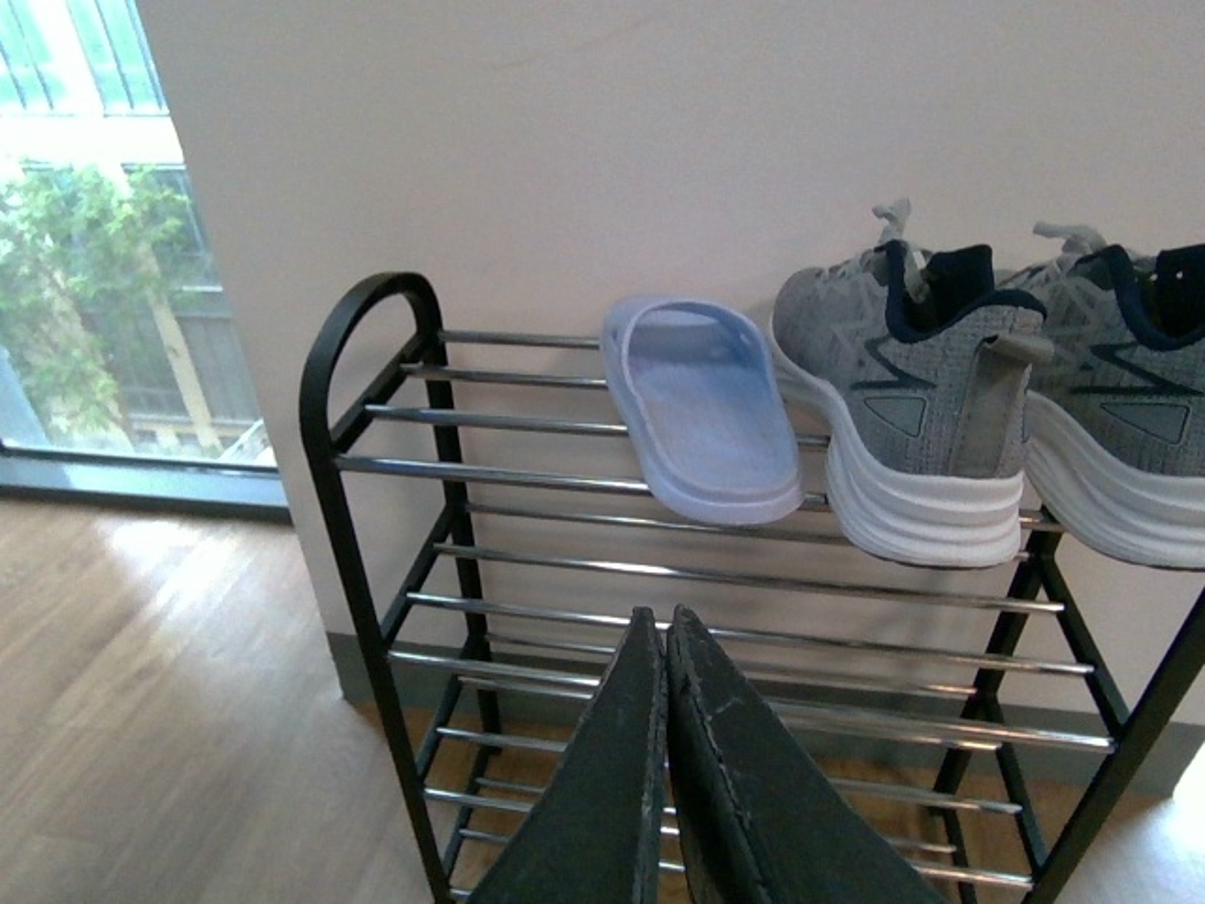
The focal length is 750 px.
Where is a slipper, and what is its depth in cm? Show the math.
Location: (691, 387)
Edge pixels: (629, 431), (775, 386)
Span in pixels = √((775 − 629)² + (431 − 386)²) = 153 px
Physical span ≈ 8.8 cm
Distance from the camera = focal length × physical span ÷ span in pixels = 750 × 8.8 ÷ 153 = 43.1 cm
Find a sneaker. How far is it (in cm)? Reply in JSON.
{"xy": [897, 339], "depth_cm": 31.7}
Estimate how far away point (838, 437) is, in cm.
36.3
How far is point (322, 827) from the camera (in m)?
0.814
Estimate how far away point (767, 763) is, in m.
0.070
